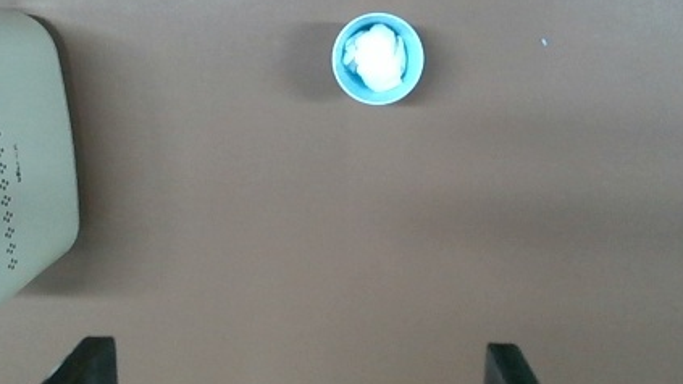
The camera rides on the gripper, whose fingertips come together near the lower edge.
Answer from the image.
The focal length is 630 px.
Input: How far to the side of the end effector does the grey-blue cup seen at <380, 58> lie? Answer in m. Reply in plain English.
Output: Something like 0.046 meters to the right.
Input: What's the approach-axis offset to the grey-blue cup seen at <380, 58> from the fingertips? Answer in m. Reply in plain English.
Output: About 0.427 meters.
Input: What vertical jog, in the gripper's frame, puts the fingertips in line with the grey-blue cup seen at <380, 58>? Answer in m. Reply in plain English.
Output: Roughly 0.101 meters up.
